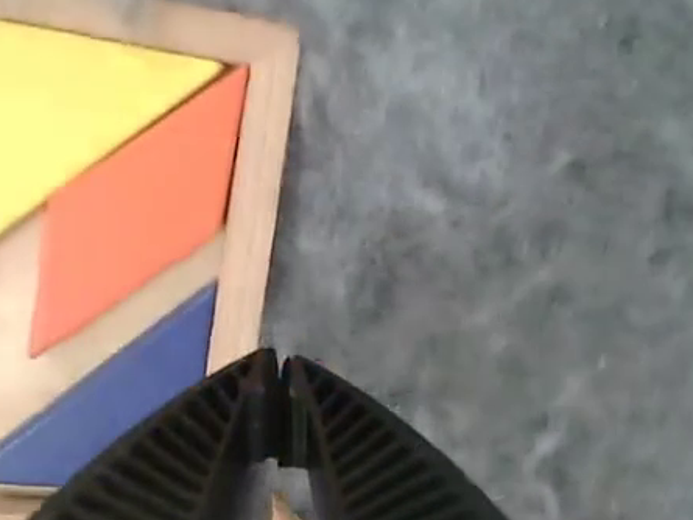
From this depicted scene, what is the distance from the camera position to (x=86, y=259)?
151mm

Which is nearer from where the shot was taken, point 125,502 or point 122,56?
point 125,502

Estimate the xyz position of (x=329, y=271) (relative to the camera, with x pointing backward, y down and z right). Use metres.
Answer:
(-0.167, 0.003, -0.004)

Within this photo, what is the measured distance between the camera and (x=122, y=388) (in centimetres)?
15.7

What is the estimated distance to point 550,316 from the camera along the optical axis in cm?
18.0

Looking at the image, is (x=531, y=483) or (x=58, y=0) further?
(x=531, y=483)

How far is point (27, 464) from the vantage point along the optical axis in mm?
154

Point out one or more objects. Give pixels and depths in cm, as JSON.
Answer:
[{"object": "purple-blue triangle", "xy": [105, 400], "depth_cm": 15.6}]

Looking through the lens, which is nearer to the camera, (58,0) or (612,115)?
(58,0)

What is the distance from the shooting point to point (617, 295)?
0.18 metres

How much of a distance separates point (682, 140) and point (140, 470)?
6.04 inches

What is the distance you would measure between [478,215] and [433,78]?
3.5cm

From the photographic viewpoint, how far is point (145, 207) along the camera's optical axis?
5.99 inches

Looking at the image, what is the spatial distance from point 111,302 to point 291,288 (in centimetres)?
4.1

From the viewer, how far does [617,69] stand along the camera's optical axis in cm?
17.4

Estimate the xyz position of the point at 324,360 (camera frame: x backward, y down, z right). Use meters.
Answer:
(-0.170, 0.024, -0.005)

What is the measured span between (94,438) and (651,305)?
0.14 metres

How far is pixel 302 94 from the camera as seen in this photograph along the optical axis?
0.16m
